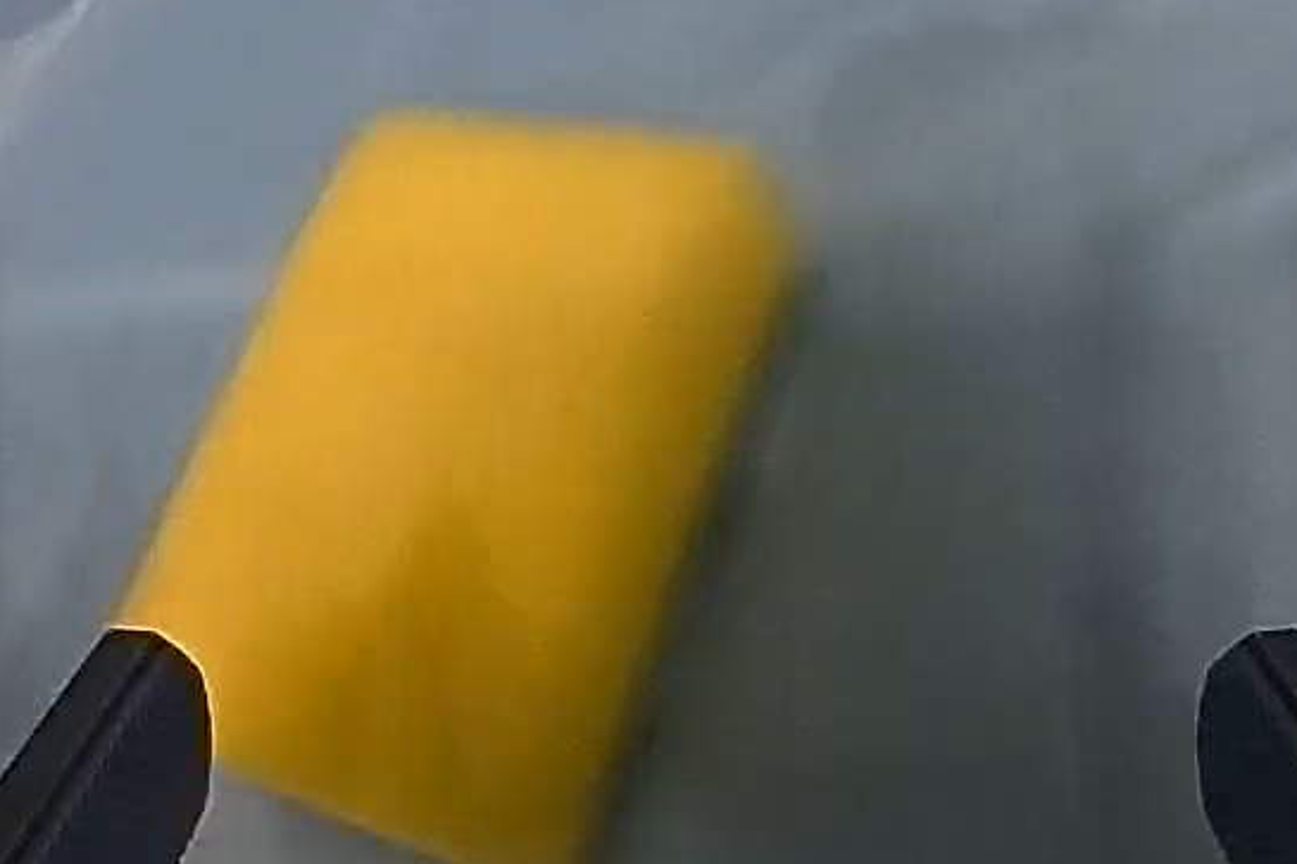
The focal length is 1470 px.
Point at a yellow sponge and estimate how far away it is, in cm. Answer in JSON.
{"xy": [460, 481], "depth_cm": 16.2}
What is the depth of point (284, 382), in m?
0.179
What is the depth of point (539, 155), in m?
0.185
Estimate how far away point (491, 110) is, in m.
0.235
